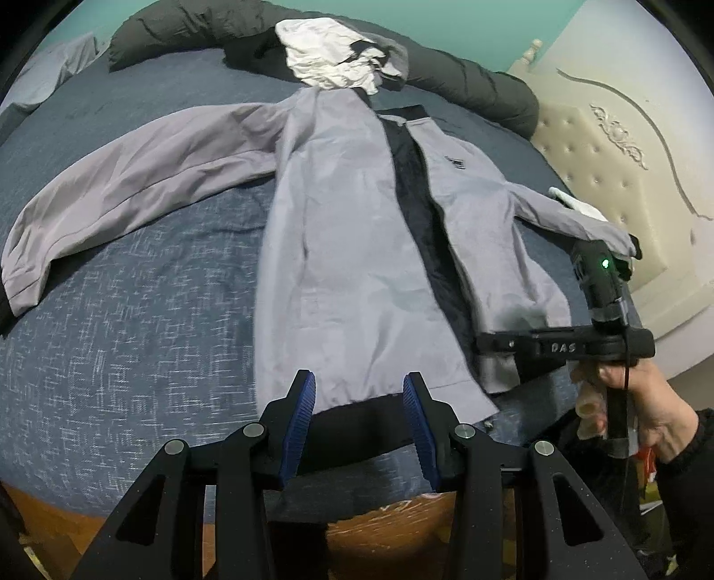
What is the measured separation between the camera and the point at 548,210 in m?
0.523

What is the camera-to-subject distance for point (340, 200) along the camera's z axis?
332 millimetres

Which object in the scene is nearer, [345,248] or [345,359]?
[345,359]

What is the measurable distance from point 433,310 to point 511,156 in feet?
2.794

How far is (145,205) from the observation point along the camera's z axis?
217 millimetres

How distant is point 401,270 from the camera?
0.307 meters

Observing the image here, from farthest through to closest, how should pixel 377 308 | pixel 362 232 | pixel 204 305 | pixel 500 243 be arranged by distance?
pixel 500 243, pixel 362 232, pixel 377 308, pixel 204 305

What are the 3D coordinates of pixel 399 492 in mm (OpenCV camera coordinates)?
(37, 177, 194)

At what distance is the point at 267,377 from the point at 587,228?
74.9 cm

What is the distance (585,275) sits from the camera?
0.158 meters

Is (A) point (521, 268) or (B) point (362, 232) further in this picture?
(A) point (521, 268)

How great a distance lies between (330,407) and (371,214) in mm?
236

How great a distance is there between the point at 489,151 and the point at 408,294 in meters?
0.724

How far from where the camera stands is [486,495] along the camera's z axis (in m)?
0.048

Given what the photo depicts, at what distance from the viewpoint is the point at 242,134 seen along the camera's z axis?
0.907ft

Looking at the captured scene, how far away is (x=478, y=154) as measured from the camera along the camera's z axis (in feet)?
1.871

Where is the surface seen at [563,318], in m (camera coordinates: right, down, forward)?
(0.323, 0.041, 0.343)

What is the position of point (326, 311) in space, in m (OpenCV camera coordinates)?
(-0.026, 0.019, 0.236)

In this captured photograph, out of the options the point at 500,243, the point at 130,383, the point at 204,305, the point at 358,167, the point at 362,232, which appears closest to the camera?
the point at 130,383

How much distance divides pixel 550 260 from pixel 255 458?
639mm

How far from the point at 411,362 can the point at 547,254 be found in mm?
488

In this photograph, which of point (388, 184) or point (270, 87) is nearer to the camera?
point (388, 184)

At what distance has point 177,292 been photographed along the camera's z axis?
21.2cm
